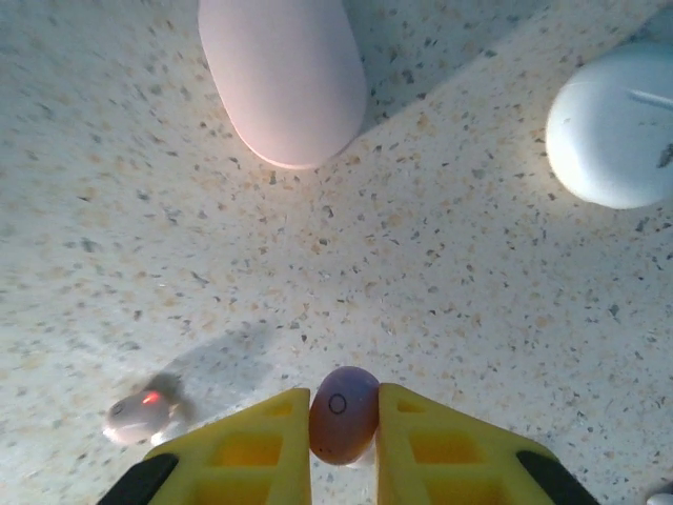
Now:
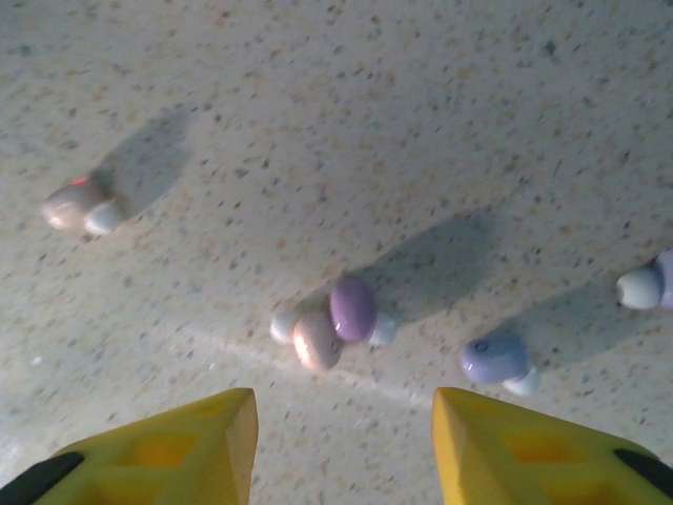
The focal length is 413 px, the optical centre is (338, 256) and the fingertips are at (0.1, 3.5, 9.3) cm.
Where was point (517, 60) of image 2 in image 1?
[587, 316]
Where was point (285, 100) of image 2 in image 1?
[376, 329]
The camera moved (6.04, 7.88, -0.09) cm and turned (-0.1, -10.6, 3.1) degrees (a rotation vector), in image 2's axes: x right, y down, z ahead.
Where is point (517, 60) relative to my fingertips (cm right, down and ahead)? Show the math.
Same point in image 1: (587, 316)
Lens distortion: small
Without the rotation = (587, 316) rotated by (0.1, 10.6, -3.1) degrees = (709, 306)
Parallax in y = 306 - 60 = 246 px
Pixels from centre = 306 - 256 = 50 px
Depth = (focal length * move down - pixels from centre * move ahead) / parallax = (413 * 7.88 - 50 * (-0.09)) / 246 = (3254.44 - (-4.5)) / 246 = 3258.94 / 246 = 13.2 cm
Right of the camera = (x - centre x) * depth / focal length = (517 - 338) * 13.2 / 413 = 5.7 cm
Down from the camera = (y - centre y) * depth / focal length = (60 - 256) * 13.2 / 413 = -6.3 cm
From the fingertips = (right, down, depth) - fingertips = (5.7, -6.3, 13.2) - (0.1, 3.5, 9.3) = (5.6, -9.8, 3.9) cm
Would closing now pinch that exact spot? no
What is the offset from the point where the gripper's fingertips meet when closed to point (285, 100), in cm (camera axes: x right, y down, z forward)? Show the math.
Same point in image 1: (376, 329)
Lens distortion: small
Without the rotation = (376, 329) rotated by (0.1, 10.6, -3.1) degrees = (459, 327)
Parallax in y = 327 - 100 = 227 px
Pixels from centre = 327 - 256 = 71 px
Depth = (focal length * move down - pixels from centre * move ahead) / parallax = (413 * 7.88 - 71 * (-0.09)) / 227 = (3254.44 - (-6.39)) / 227 = 3260.83 / 227 = 14.4 cm
Right of the camera = (x - centre x) * depth / focal length = (285 - 338) * 14.4 / 413 = -1.8 cm
Down from the camera = (y - centre y) * depth / focal length = (100 - 256) * 14.4 / 413 = -5.4 cm
From the fingertips = (right, down, depth) - fingertips = (-1.8, -5.4, 14.4) - (0.1, 3.5, 9.3) = (-1.9, -8.9, 5.1) cm
Would closing now pinch that exact spot? no
